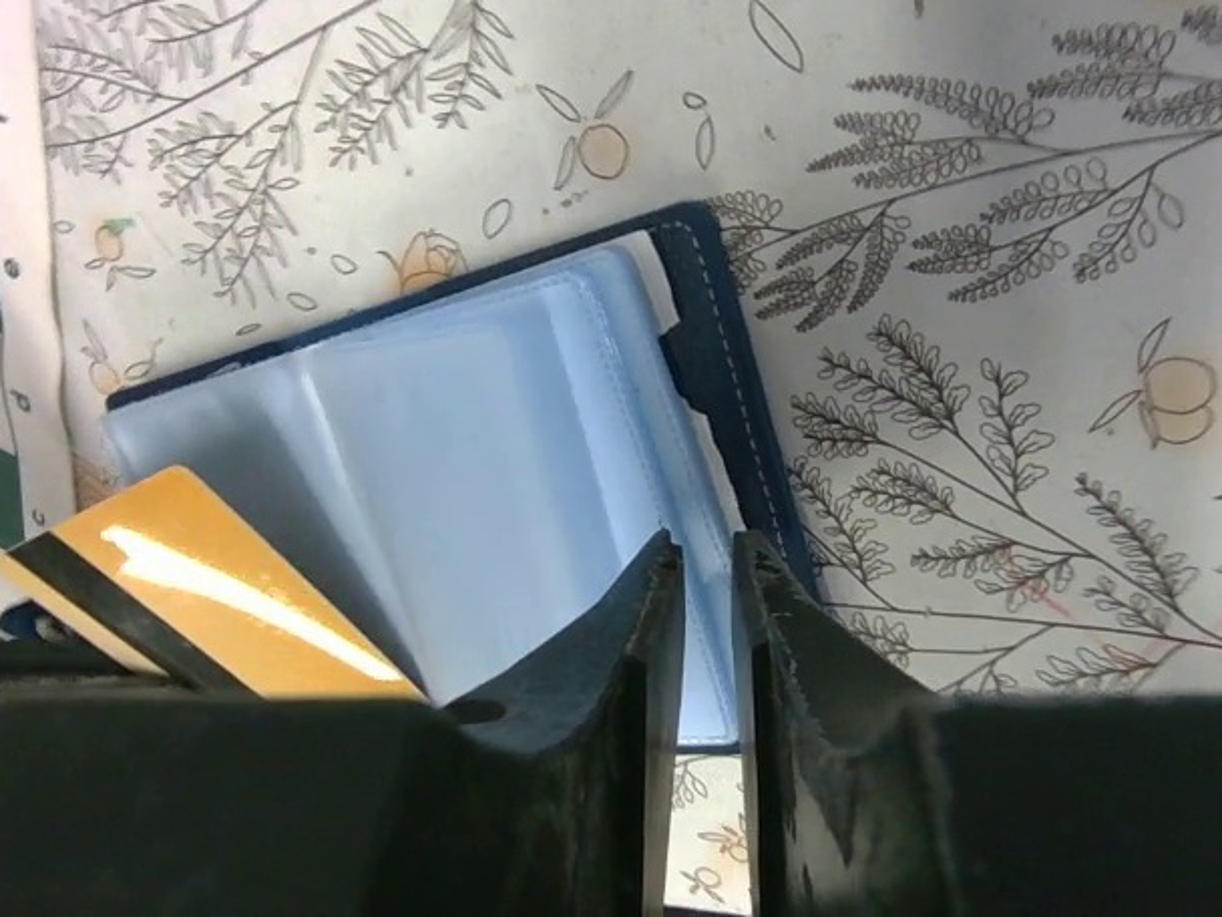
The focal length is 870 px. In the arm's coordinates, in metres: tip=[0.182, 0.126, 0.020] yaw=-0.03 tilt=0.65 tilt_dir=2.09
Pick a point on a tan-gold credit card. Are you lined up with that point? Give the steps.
Tan-gold credit card: at (155, 574)
Where the gripper would land, going straight down: (731, 525)
Gap right in the image: about -0.119 m
Gap up in the image: about -0.019 m
Image right, in the arm's axes = (cos(yaw), sin(yaw)) = (cos(-0.03), sin(-0.03)) = (1.000, -0.030)
Image up, in the arm's axes = (-sin(yaw), cos(yaw)) = (0.030, 1.000)
Move = gap right * image right + gap up * image up = -0.119 * (1.000, -0.030) + (-0.019) * (0.030, 1.000) = (-0.120, -0.015) m
Target = tip + move = (0.182, 0.126) + (-0.120, -0.015) = (0.062, 0.111) m
Distance to move = sqrt((-0.120)^2 + (-0.015)^2) = 0.121 m
Lined up (within 0.02 m)? 0.121 >= 0.02, so no
